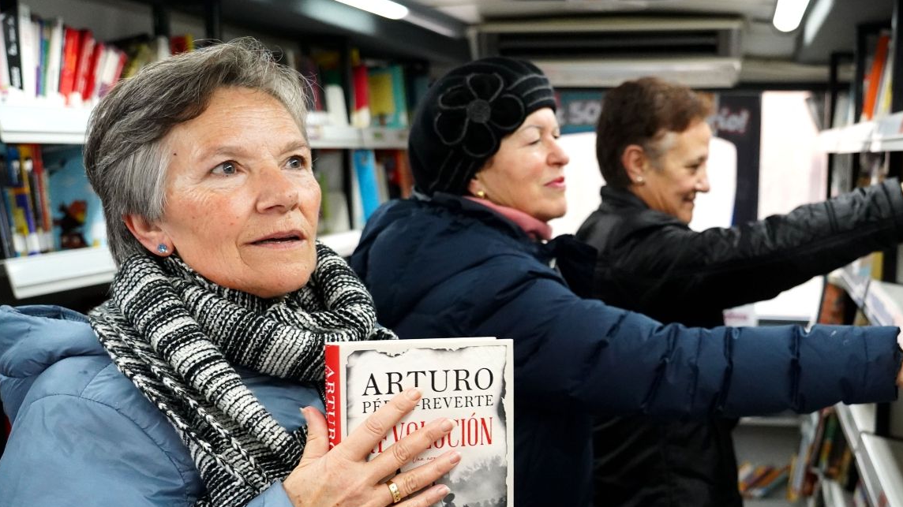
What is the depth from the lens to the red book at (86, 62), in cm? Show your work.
Edges: (90, 31), (78, 103)
Actual size across the line of sight ~ 22.1 cm
Apparent size = sqrt((90 - 78)**2 + (103 - 31)**2) = 73 px
Focal length ~ 940 px
Depth = focal length * actual size / apparent size = 940 * 22.1 / 73 = 284.6 cm
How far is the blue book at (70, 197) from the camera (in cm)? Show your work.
Edges: (67, 145), (81, 247)
Actual size across the line of sight ~ 31.3 cm
Apparent size = sqrt((81 - 67)**2 + (247 - 145)**2) = 103 px
Depth = focal length * actual size / apparent size = 940 * 31.3 / 103 = 285.7 cm
